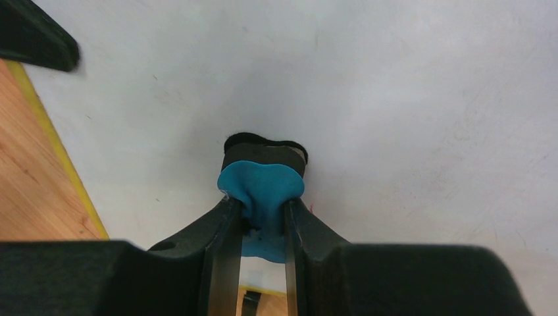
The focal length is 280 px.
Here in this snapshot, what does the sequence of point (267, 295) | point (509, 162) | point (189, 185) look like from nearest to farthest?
point (509, 162)
point (189, 185)
point (267, 295)

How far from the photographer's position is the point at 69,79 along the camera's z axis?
121 mm

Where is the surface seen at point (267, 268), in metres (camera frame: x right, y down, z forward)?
(-0.007, 0.084, 0.212)

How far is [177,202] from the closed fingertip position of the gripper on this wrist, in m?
0.060

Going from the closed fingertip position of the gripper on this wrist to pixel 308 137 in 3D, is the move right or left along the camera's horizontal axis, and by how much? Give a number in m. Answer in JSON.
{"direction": "right", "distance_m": 0.021}

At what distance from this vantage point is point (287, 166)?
0.111m

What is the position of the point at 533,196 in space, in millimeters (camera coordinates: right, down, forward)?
(121, 19, 132)

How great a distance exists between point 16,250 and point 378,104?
111mm

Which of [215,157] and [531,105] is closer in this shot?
[531,105]

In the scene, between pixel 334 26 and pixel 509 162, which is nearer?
pixel 334 26

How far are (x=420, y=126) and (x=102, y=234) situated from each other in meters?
0.215

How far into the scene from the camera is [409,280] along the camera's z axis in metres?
0.031

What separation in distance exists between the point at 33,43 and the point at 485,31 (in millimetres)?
156

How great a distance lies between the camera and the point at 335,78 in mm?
108

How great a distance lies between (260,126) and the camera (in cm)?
12.7

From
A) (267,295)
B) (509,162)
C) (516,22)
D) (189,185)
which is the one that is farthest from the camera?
(267,295)

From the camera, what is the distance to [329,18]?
0.095 meters

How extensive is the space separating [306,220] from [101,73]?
0.340ft

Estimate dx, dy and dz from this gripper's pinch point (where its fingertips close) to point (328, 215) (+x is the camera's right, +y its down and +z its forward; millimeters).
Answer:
(35, 14, 12)

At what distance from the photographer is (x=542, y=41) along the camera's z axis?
0.091 metres

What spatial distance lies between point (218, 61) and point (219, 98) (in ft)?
0.053

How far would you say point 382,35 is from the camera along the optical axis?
0.096 m

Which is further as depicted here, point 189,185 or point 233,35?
point 189,185

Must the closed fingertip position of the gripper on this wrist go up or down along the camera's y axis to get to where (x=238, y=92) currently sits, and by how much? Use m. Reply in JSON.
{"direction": "up", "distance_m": 0.046}

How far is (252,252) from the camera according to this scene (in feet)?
0.439

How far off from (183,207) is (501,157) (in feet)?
0.546

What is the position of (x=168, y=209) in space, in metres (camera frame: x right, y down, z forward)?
(-0.068, 0.033, 0.178)
